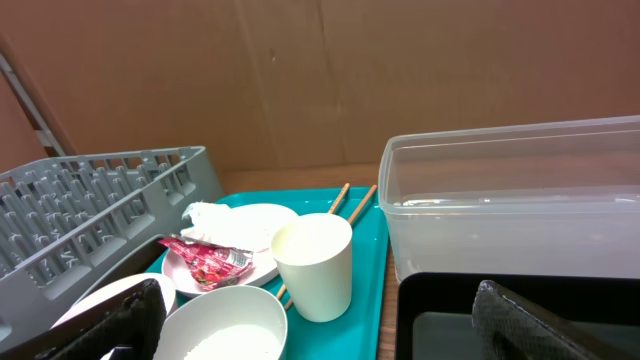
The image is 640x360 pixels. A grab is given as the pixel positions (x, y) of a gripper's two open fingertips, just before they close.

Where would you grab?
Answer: [[269, 269], [360, 249]]

